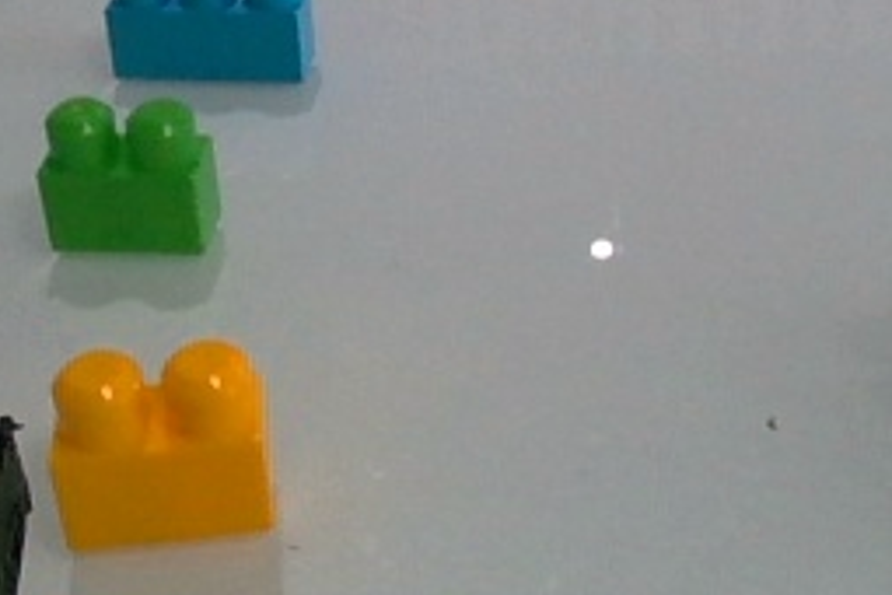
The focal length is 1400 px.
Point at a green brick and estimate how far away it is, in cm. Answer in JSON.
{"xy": [134, 173], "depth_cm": 53.4}
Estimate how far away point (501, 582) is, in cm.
40.8
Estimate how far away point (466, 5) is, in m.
0.753
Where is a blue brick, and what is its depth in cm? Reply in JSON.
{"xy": [208, 12], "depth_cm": 66.0}
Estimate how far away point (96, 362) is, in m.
0.407
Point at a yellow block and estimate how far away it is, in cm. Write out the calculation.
Pixel: (162, 442)
Opposite edges: (49, 456), (269, 435)
Apparent size = √((269 - 49)² + (456 - 435)²) = 221 px
True size ≈ 6.4 cm
Depth = focal length × true size / apparent size = 1400 × 6.4 / 221 = 40.5 cm
